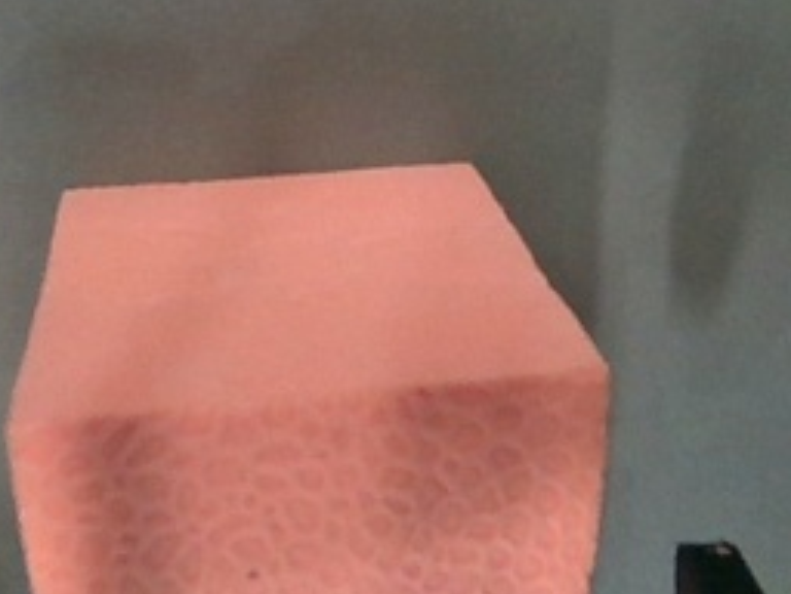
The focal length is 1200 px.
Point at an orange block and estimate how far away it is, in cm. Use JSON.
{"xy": [307, 428], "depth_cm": 11.6}
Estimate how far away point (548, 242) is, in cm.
18.2
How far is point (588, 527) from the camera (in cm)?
12.4
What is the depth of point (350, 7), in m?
0.166
